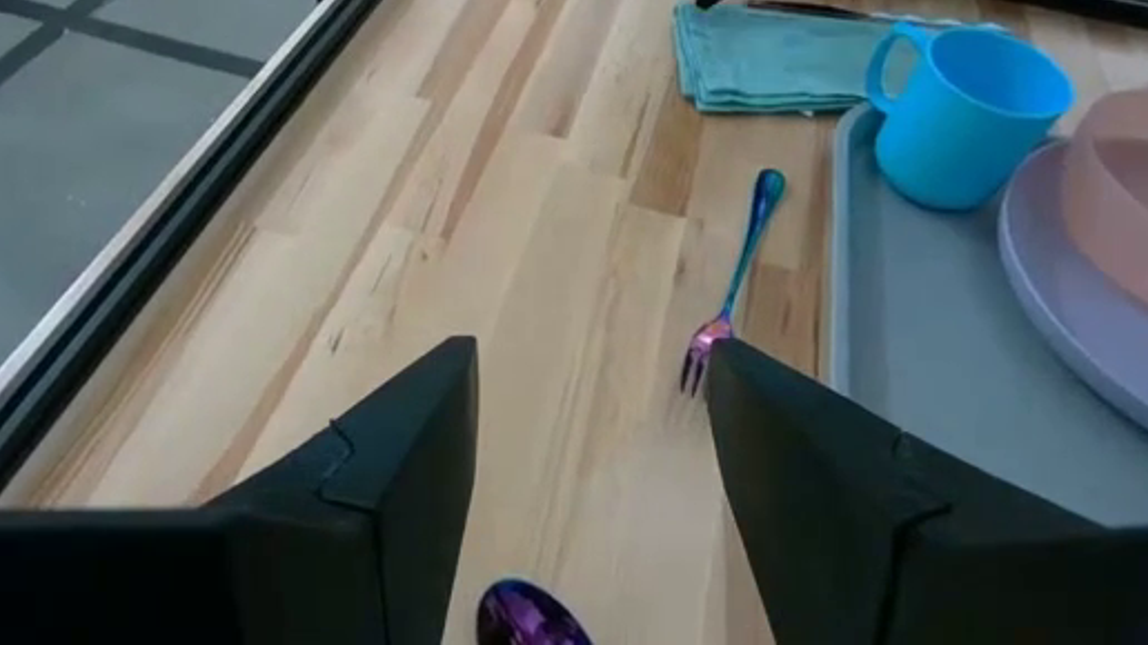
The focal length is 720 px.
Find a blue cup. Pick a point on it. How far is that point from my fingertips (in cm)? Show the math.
Where the fingertips would meet: at (606, 377), depth ≈ 11.0 cm
Blue cup: at (991, 76), depth ≈ 46.2 cm
Forward = object depth − fingertip depth = 46.2 − 11.0 = 35.2 cm
Right of the fingertips ≈ 28.2 cm
Down from the fingertips ≈ -13.2 cm
Straight-line distance = √(forward² + right² + down²) = √(35.2² + 28.2² + (-13.2)²) = 47.0 cm
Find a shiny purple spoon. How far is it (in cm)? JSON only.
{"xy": [517, 603], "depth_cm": 28.3}
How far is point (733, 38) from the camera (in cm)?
59.3
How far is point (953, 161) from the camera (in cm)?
44.1
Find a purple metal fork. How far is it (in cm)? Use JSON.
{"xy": [768, 190], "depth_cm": 47.9}
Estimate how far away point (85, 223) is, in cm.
145.4
